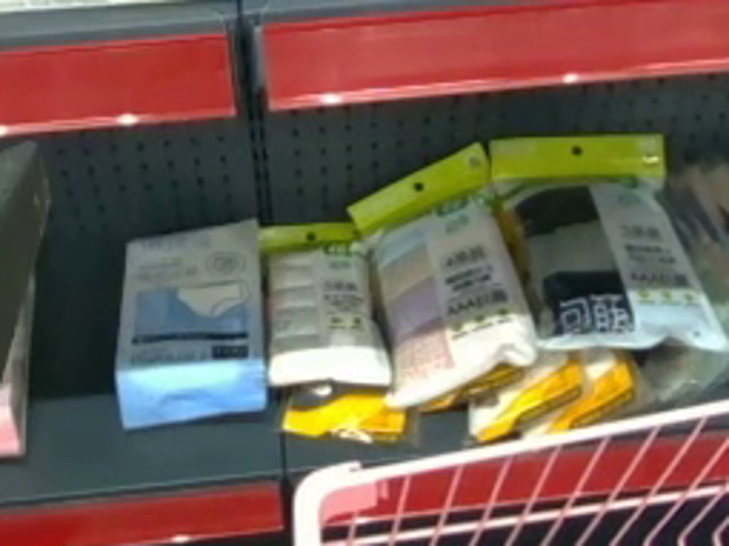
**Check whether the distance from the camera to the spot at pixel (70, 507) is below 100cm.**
yes

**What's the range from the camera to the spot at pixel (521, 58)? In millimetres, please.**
~450mm

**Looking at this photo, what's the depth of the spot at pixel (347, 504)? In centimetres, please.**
~49.0cm

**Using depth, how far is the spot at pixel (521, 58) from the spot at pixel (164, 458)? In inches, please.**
~18.0in

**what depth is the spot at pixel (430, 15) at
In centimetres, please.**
~43.5cm

